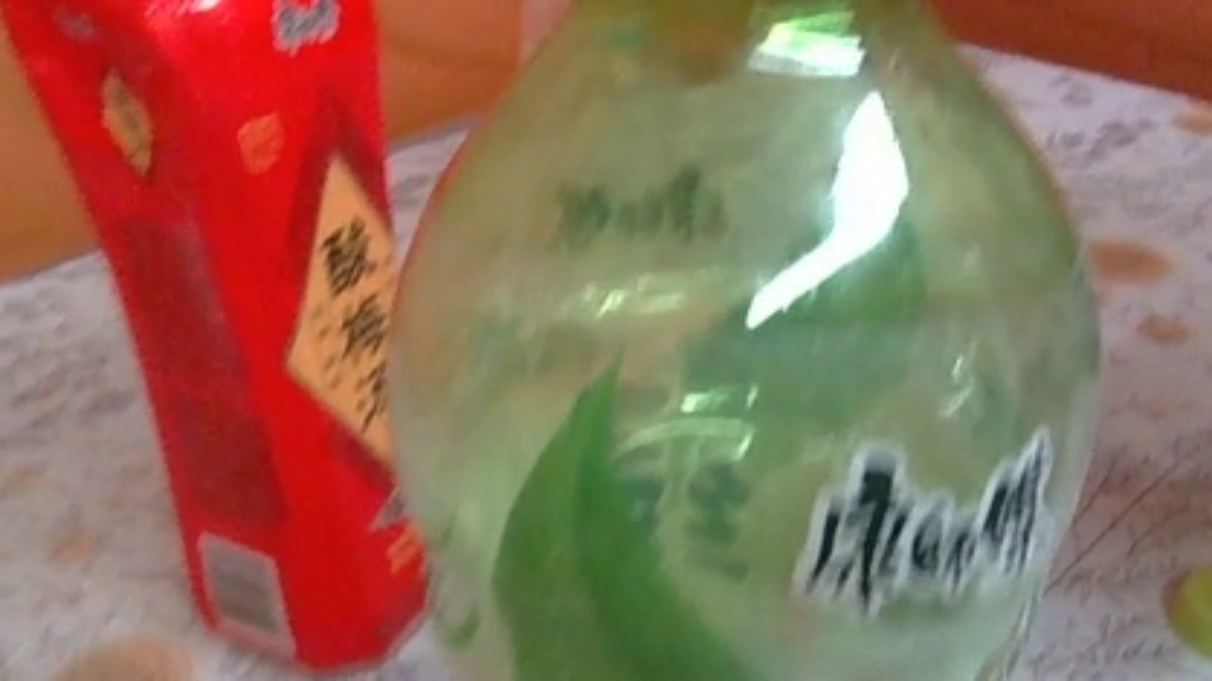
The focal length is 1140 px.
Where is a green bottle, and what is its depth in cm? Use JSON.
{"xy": [746, 346], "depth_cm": 8.7}
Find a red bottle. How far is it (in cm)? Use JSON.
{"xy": [187, 7], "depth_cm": 19.3}
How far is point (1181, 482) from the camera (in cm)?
34.7
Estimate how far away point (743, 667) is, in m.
0.10
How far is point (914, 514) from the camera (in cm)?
9.2
